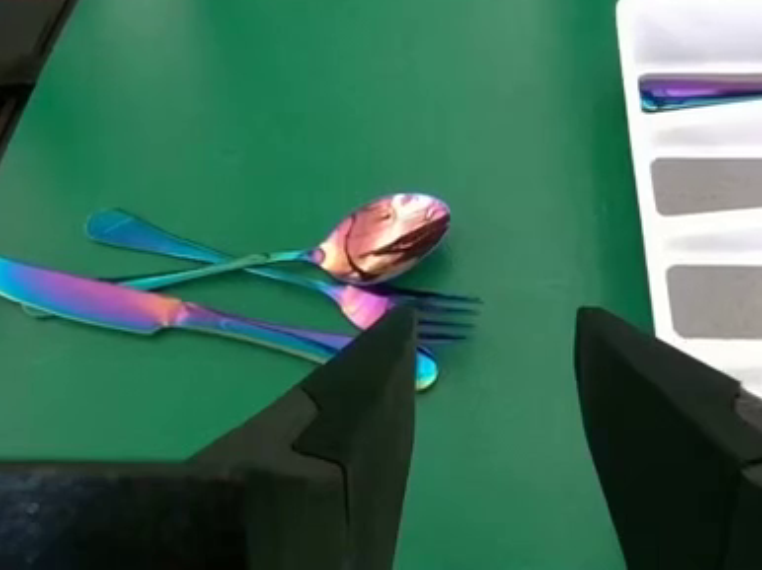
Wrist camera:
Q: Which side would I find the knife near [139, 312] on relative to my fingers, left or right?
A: Left.
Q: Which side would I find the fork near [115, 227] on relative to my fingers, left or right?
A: Left.
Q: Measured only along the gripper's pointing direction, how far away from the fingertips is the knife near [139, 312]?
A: Roughly 0.158 meters.
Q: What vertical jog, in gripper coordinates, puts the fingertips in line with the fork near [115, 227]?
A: Down by 0.059 meters.
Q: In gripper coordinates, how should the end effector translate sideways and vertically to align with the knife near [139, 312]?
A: Left by 0.146 meters, down by 0.085 meters.
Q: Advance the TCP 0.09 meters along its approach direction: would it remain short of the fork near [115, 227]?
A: yes
